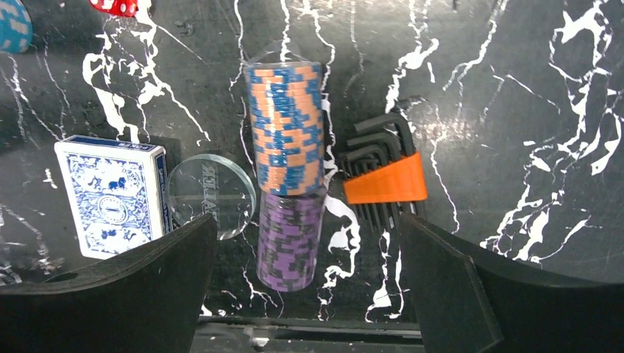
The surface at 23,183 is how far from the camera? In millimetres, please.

Close to 242 mm.

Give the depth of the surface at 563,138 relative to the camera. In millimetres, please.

Approximately 187 mm.

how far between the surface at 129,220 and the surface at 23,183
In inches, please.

Estimated: 3.9 in.

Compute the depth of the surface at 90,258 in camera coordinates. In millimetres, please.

Maybe 265 mm.

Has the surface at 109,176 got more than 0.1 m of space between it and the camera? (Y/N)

Y

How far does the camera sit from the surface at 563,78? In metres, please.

0.175 m from the camera.

